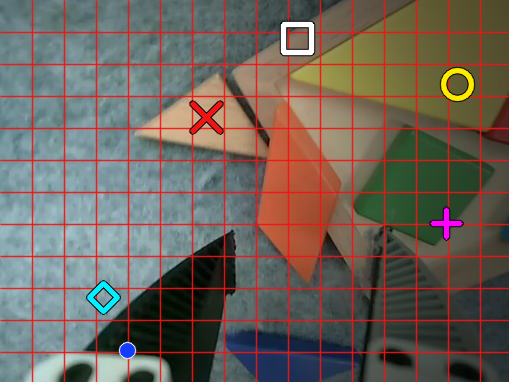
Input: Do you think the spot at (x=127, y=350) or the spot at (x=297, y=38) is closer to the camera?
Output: The spot at (x=127, y=350).
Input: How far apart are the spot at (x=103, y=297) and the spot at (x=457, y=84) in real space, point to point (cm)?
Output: 16.3cm.
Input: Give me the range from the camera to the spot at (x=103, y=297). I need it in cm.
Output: 17.1cm.
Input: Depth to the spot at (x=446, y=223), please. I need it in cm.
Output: 13.7cm.
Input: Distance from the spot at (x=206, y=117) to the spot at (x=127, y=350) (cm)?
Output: 7.4cm.
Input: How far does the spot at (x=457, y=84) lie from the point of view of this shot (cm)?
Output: 11.8cm.
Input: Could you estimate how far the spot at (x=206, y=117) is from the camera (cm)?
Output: 12.5cm.
